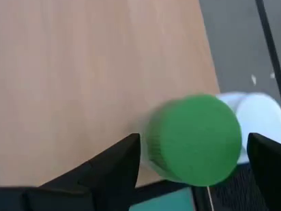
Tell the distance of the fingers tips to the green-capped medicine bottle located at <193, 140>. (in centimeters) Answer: About 0.5 centimeters from the green-capped medicine bottle located at <193, 140>.
